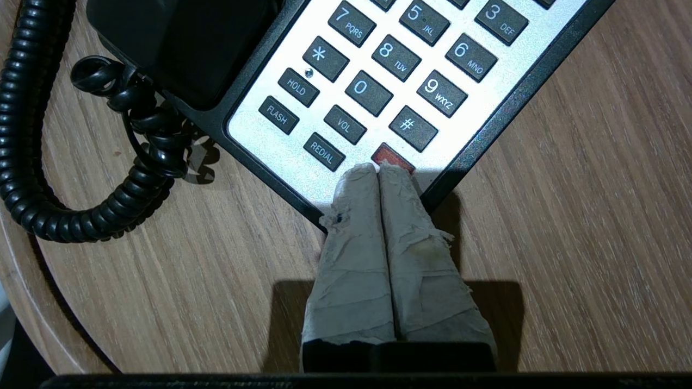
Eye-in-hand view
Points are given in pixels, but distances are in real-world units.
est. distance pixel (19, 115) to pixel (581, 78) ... 26.3 cm
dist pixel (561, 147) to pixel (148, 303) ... 20.8 cm
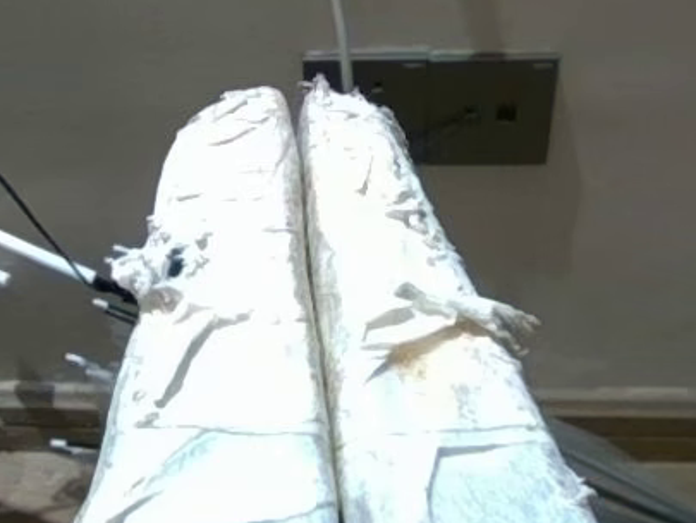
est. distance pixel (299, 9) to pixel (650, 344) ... 42.2 cm
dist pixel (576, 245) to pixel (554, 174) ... 7.4 cm
